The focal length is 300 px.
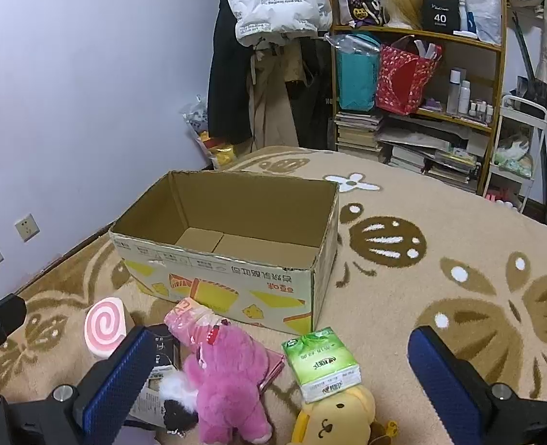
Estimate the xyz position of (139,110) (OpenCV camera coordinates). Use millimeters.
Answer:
(-583, -491, 1138)

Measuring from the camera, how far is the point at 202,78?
4.266 ft

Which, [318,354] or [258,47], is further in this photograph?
[258,47]

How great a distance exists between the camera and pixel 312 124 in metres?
1.315

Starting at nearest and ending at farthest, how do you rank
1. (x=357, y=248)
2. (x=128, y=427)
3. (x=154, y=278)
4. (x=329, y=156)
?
1. (x=128, y=427)
2. (x=154, y=278)
3. (x=357, y=248)
4. (x=329, y=156)

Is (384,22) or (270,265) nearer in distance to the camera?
(270,265)

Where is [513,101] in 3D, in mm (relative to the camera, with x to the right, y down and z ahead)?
(867, -464, 758)

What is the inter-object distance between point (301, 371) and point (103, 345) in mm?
201

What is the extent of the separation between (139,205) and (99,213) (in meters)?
0.993

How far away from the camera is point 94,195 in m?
1.114

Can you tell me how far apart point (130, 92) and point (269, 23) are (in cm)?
64.2

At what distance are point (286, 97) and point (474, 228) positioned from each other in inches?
39.59

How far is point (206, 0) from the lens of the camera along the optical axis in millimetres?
1120

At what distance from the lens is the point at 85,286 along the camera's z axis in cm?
41.0

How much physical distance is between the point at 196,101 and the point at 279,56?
1.468 feet

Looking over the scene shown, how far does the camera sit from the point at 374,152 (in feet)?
3.975

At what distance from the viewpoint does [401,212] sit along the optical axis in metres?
0.466

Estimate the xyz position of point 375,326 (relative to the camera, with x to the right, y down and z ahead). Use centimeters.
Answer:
(11.5, 11.5, 30.7)

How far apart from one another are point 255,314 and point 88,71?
1157 mm

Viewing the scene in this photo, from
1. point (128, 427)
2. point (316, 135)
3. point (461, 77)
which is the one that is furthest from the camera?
point (316, 135)

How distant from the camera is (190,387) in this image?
236 mm

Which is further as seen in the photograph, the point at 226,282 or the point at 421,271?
the point at 421,271

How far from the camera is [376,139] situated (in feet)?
3.877
